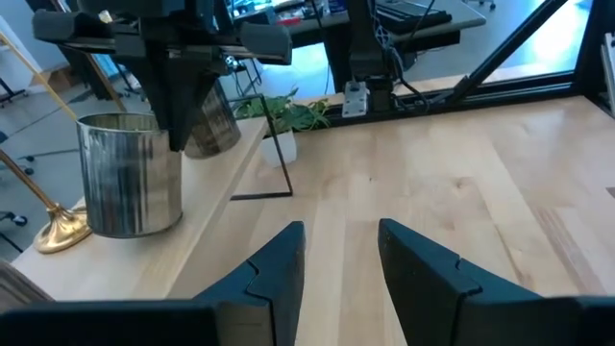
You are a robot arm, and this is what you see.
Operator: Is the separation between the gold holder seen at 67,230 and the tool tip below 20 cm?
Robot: no
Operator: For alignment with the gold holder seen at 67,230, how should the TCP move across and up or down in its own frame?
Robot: left 24.6 cm, down 9.6 cm
